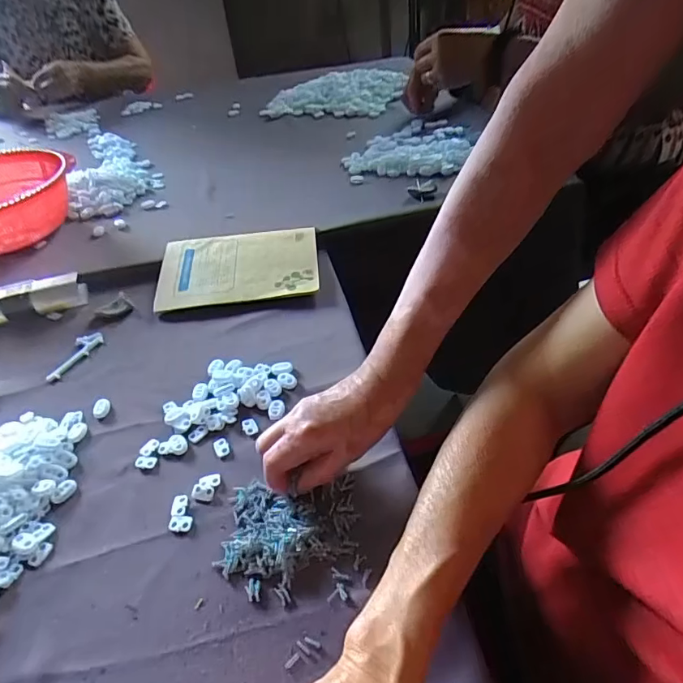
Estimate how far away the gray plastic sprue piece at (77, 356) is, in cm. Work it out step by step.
Edge pixels: (45, 380), (101, 333)
Actual size ≈ 8.5 cm
Apparent size = sqrt((101 - 45)^2 + (380 - 333)^2) = 73 px
Focal length ≈ 490 px
Distance from the camera = focal length * actual size / apparent size = 490 * 8.5 / 73 = 57.1 cm
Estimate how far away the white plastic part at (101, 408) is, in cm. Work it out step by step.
Edge pixels: (101, 398), (101, 420)
Actual size ≈ 2.3 cm
Apparent size = 420 - 398 = 22 px
Distance from the camera = focal length * actual size / apparent size = 490 * 2.3 / 22 = 51.2 cm
